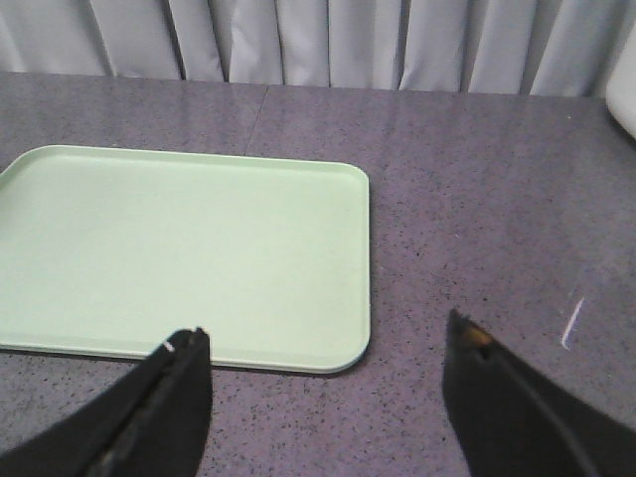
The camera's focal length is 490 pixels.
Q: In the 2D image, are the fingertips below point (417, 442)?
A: No
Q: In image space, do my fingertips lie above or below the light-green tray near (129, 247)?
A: Below
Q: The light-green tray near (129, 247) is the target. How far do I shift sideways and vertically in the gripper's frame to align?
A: Left: 6.6 inches; down: 3.9 inches
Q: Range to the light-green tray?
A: 17.0 inches
